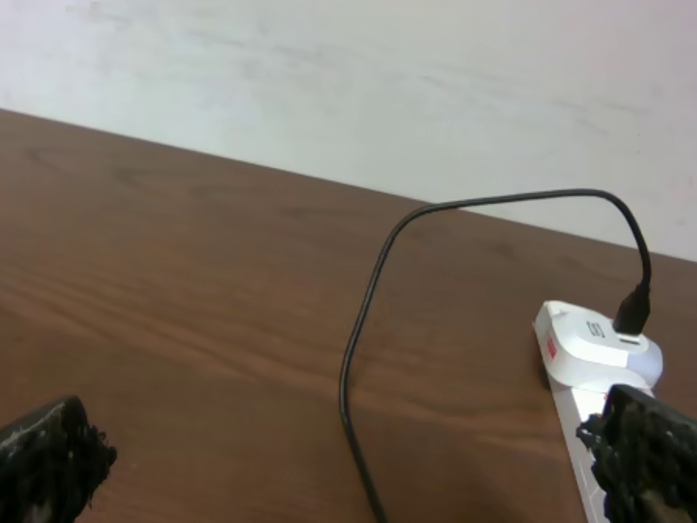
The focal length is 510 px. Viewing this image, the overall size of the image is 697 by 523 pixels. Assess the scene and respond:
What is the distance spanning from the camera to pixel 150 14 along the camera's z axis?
562 millimetres

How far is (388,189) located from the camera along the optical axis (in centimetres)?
62.3

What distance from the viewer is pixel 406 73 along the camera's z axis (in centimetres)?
55.2

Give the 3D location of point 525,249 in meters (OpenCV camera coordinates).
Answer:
(0.187, -0.013, 0.541)

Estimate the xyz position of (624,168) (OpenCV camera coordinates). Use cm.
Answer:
(30.7, -10.3, 56.6)

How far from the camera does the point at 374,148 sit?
60.1 cm

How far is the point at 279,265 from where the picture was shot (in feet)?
1.455

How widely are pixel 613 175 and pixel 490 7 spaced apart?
0.757 ft

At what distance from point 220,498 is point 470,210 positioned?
0.452 metres

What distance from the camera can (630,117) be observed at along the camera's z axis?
53.9cm

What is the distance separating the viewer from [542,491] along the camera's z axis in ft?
0.949

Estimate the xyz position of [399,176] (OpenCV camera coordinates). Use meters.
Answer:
(0.061, -0.103, 0.613)

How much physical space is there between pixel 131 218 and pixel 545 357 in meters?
0.376

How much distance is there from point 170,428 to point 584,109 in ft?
1.667

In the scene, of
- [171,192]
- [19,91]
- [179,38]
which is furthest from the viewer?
[19,91]

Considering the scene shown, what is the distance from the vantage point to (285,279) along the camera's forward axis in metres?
0.426

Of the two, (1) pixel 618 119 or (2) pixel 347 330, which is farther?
(1) pixel 618 119

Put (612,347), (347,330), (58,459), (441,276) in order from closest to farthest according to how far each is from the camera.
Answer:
(58,459) → (612,347) → (347,330) → (441,276)

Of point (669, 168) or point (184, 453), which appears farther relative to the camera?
point (669, 168)

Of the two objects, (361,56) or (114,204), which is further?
(361,56)

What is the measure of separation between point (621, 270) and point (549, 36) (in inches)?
9.93

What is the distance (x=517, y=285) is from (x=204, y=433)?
31.5 cm

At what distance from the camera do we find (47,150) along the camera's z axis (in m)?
0.574
